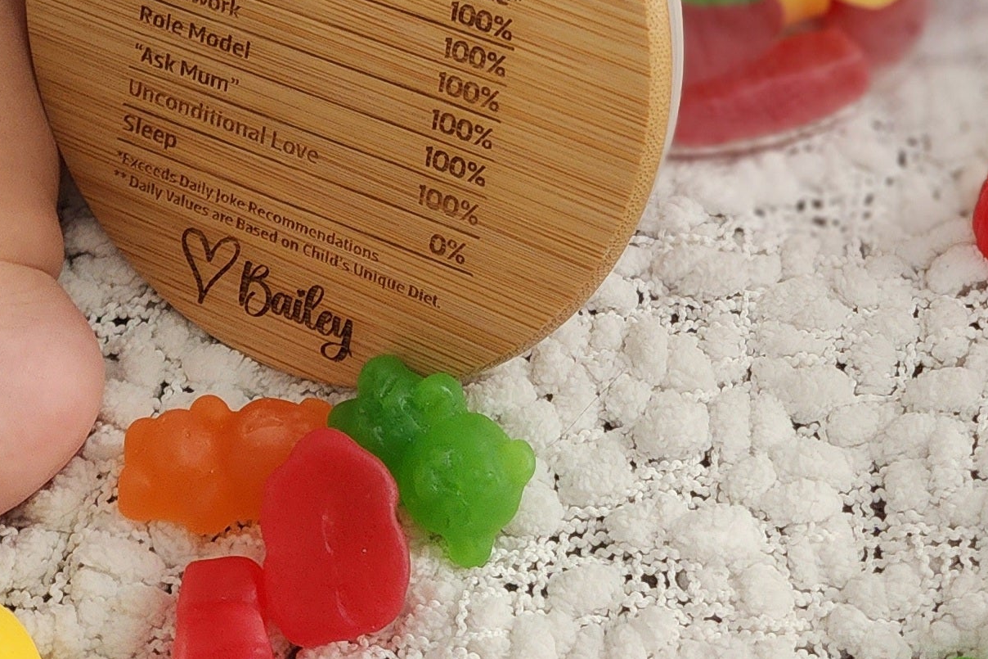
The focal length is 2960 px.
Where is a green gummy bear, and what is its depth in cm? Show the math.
Position in the image: (438, 454)
Endpoints: (361, 369), (503, 526)
Apparent size = √((503 − 361)² + (526 − 369)²) = 212 px
Real size ≈ 2.8 cm
Distance from the camera = focal length × real size / apparent size = 2960 × 2.8 / 212 = 39.1 cm
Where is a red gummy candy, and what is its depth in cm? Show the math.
Position in the image: (330, 543)
Endpoints: (330, 428), (330, 643)
Apparent size = 643 − 428 = 215 px
Real size ≈ 2.8 cm
Distance from the camera = focal length × real size / apparent size = 2960 × 2.8 / 215 = 38.5 cm
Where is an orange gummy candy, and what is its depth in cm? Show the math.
Position in the image: (208, 460)
Endpoints: (116, 500), (326, 412)
Apparent size = √((326 − 116)² + (500 − 412)²) = 228 px
Real size ≈ 3.1 cm
Distance from the camera = focal length × real size / apparent size = 2960 × 3.1 / 228 = 40.2 cm
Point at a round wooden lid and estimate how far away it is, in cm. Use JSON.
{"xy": [352, 17], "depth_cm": 40.7}
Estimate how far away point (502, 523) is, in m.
0.40
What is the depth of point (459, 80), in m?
0.40
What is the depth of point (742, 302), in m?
0.43
